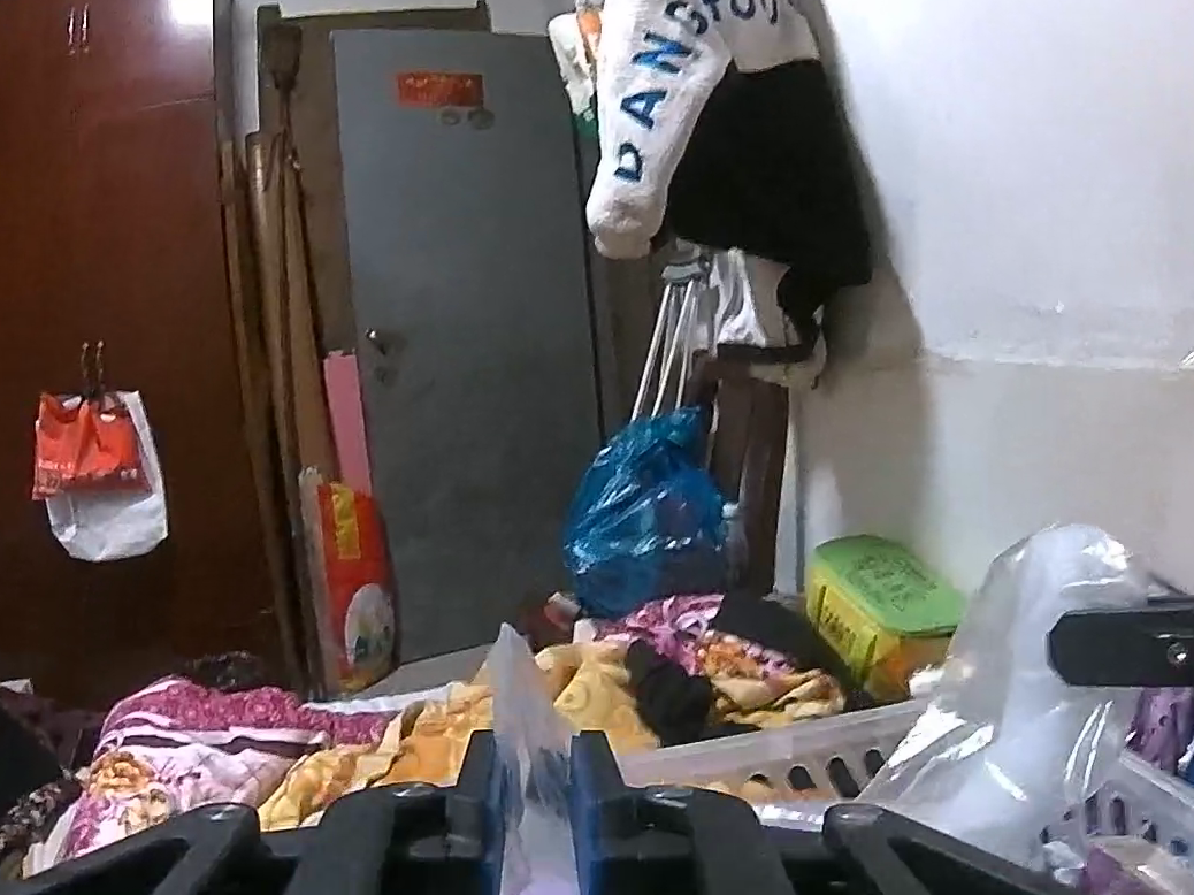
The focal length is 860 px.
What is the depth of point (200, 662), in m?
2.266
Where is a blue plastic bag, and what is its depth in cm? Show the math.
Position in the image: (647, 530)
Edges: (565, 531), (720, 497)
Size in the image = √((720 - 565)² + (531 - 497)²) = 159 px
Real size ≈ 30.5 cm
Depth = focal length · real size / size in the image = 860 · 30.5 / 159 = 165.0 cm
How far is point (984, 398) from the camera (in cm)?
106.5
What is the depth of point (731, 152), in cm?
114.3
